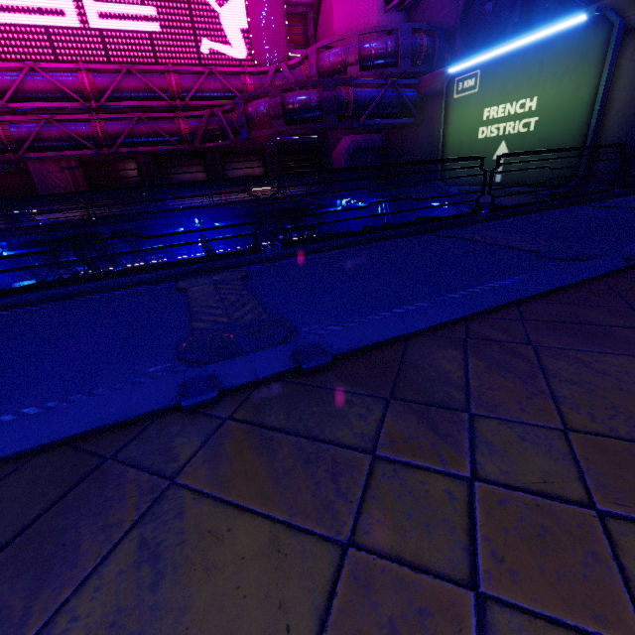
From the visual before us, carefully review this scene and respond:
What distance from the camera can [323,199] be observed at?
708 inches

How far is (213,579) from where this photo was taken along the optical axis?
44.8 inches

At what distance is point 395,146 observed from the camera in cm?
2248

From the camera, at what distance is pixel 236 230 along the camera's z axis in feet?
56.1

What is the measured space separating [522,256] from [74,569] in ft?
18.5

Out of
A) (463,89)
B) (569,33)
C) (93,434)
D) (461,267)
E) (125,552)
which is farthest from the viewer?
(463,89)

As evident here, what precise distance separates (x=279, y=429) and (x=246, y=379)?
52 centimetres

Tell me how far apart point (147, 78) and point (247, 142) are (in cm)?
702

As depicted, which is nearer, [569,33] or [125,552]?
[125,552]

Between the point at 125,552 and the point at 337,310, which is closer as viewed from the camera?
the point at 125,552

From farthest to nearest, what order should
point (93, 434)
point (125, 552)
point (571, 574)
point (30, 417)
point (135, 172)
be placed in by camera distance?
point (135, 172), point (30, 417), point (93, 434), point (125, 552), point (571, 574)

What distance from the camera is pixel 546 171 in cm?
1333

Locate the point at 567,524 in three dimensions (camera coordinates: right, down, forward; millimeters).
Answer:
(951, 788, 1210)

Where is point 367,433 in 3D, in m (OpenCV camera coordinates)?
(0.27, 0.62, 1.71)

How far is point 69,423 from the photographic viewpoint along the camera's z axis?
6.31 ft

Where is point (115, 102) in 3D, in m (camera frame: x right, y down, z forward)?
(-12.91, -13.73, 20.30)

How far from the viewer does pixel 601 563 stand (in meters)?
1.09

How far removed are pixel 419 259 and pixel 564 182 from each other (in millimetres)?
12277

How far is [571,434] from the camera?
159 cm

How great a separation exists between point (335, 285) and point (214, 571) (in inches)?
135

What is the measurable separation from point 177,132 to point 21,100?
9.09 m

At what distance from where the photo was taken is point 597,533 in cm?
117

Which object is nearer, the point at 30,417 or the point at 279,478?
the point at 279,478
